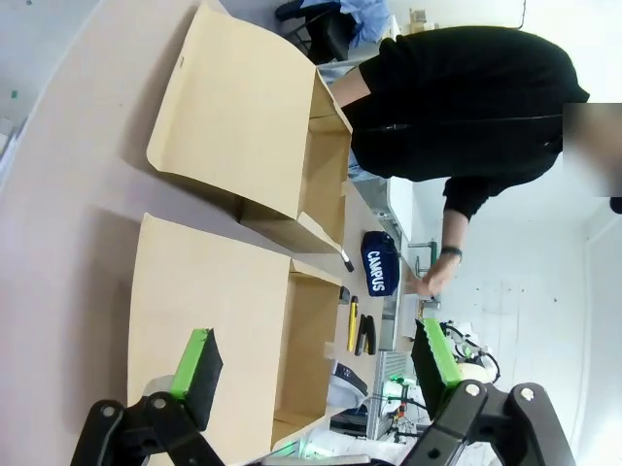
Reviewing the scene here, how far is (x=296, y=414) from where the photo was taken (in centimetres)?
52.3

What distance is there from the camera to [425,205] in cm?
360.0

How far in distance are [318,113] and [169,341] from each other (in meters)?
0.46

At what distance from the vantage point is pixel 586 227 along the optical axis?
10.629 ft

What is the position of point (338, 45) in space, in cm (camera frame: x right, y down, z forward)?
(16.3, -113.4, 185.3)

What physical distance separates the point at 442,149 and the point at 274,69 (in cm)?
49.2

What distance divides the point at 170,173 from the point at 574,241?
4323mm

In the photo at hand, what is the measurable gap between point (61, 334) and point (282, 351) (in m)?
0.38

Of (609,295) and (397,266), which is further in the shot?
(609,295)

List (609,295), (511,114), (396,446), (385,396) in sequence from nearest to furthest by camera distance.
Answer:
(511,114) → (396,446) → (385,396) → (609,295)

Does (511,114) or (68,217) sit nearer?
(68,217)

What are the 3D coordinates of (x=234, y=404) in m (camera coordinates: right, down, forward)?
(-0.079, 0.172, 0.331)

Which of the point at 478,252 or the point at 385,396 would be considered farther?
the point at 478,252

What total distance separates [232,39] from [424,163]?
56.7 centimetres

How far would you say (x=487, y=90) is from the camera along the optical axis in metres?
0.64

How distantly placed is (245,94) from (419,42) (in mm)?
468

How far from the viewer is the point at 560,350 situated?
3.01 meters

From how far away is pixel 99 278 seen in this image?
27.0 centimetres

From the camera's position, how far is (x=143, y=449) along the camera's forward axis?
8.5cm

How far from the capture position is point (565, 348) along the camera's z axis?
9.843 ft

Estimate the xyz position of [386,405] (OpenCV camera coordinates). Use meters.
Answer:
(0.442, 0.980, 1.876)

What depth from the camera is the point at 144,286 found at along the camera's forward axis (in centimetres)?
25.6

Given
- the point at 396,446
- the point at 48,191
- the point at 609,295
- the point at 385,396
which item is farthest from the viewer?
the point at 609,295
